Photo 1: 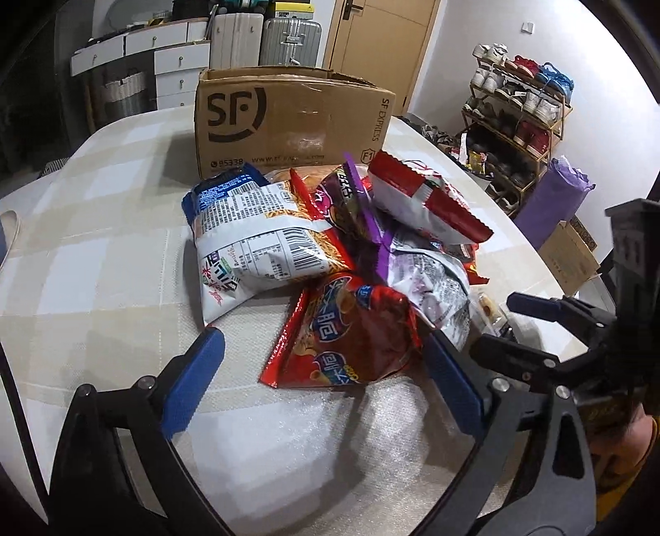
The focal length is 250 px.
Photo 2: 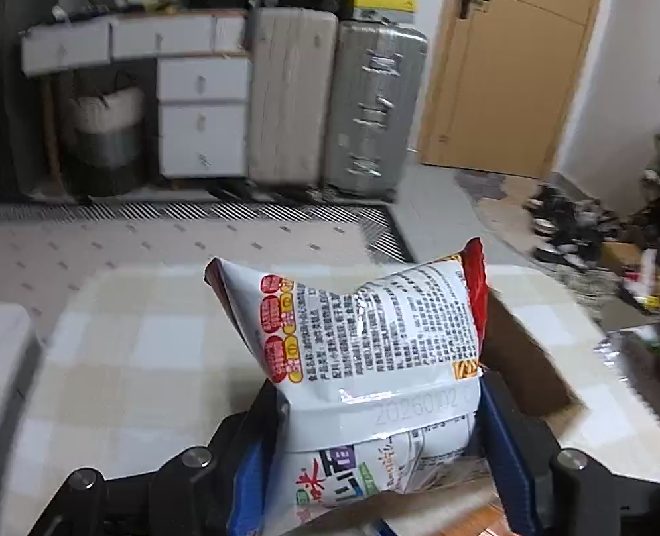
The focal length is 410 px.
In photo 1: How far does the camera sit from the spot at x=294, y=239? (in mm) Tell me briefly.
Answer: 162 millimeters from the camera.
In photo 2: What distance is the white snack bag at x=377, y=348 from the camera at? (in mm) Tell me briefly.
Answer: About 101 millimeters.
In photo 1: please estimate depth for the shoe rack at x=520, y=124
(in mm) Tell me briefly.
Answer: Around 1650 millimeters.
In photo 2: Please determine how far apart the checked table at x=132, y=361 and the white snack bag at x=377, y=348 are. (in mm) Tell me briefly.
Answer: Straight line: 494 millimeters.
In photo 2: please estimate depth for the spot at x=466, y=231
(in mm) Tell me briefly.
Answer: Somewhere near 2200 millimeters.
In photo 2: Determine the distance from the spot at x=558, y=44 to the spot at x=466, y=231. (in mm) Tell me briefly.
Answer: Approximately 1825 millimeters.
